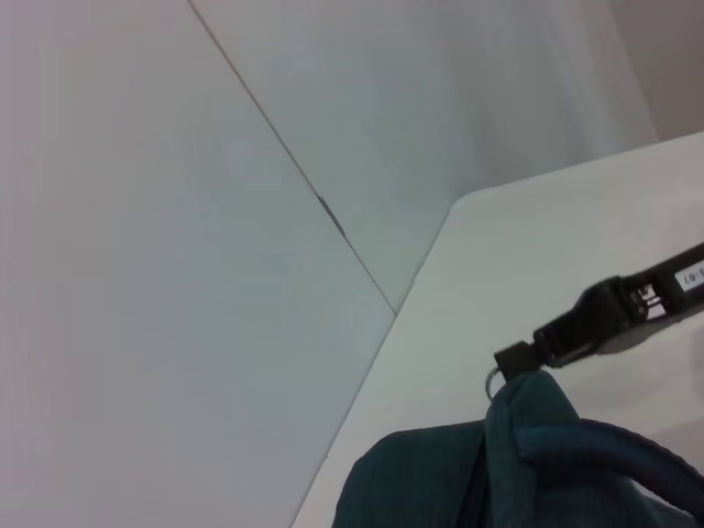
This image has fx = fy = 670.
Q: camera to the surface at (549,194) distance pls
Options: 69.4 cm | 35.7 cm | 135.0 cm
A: 69.4 cm
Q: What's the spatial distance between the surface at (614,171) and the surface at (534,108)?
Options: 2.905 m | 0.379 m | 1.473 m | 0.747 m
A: 0.379 m
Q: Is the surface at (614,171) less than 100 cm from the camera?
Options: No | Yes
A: Yes
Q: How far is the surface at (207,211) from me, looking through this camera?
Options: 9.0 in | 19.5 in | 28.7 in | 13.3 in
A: 19.5 in
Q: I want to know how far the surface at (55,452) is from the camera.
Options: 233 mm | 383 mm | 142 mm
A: 383 mm
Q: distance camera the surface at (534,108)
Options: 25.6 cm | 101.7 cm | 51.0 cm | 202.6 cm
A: 101.7 cm
